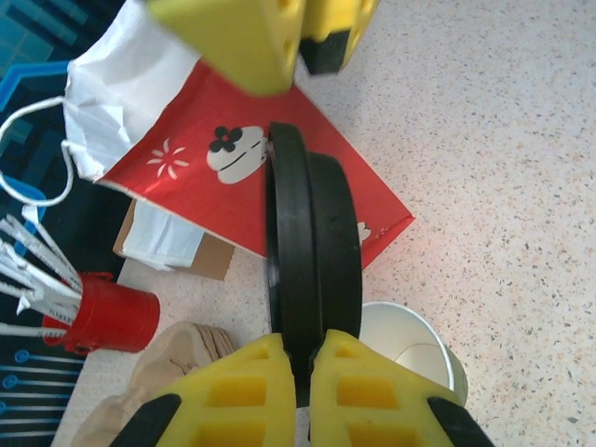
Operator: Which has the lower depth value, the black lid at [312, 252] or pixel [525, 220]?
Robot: The black lid at [312, 252]
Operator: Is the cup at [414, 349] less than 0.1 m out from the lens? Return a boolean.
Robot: False
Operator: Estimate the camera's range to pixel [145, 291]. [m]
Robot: 0.545 m
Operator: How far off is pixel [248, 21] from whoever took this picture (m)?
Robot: 0.083 m
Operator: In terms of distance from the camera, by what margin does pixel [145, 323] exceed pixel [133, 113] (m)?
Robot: 0.171 m
